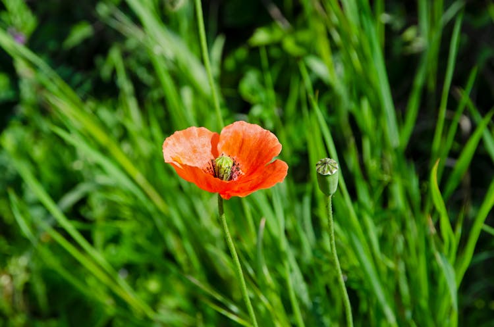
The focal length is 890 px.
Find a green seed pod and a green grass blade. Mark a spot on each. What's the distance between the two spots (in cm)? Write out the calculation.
Green seed pod: pixel (327, 176), depth ≈ 35.9 cm
Green grass blade: pixel (446, 85), depth ≈ 50.0 cm
Offset across the image ≈ 9.4 cm
Depth offset = 50.0 − 35.9 = 14.1 cm
Total distance = √(offset across the image² + depth offset²) = √(9.4² + 14.1²) = 16.9 cm
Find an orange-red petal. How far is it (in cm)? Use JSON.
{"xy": [257, 180], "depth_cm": 37.1}
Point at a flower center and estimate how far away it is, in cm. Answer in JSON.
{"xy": [224, 168], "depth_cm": 38.9}
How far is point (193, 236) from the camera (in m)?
0.56
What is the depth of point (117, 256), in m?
0.62
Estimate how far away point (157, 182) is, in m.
0.60
